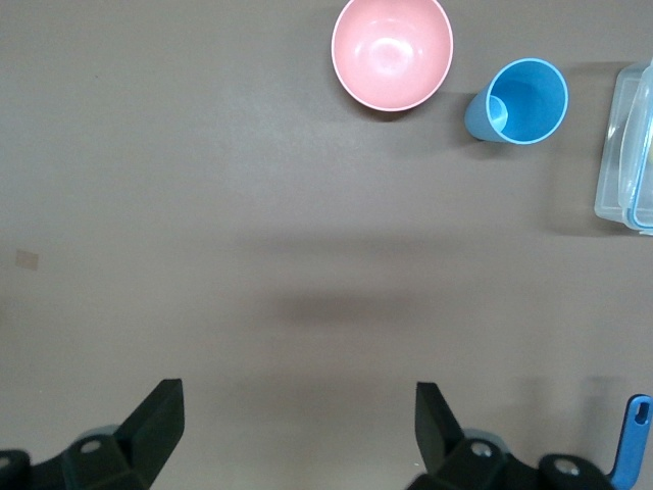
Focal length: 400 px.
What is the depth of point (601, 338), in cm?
55.0
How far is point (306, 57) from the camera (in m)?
0.48
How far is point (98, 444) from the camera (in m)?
0.11
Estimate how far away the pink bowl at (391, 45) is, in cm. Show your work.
Real size ~ 13.2 cm
Edge pixels: (332, 55), (451, 55)
Apparent size = 451 - 332 = 119 px
Depth = focal length * real size / apparent size = 400 * 13.2 / 119 = 44.4 cm
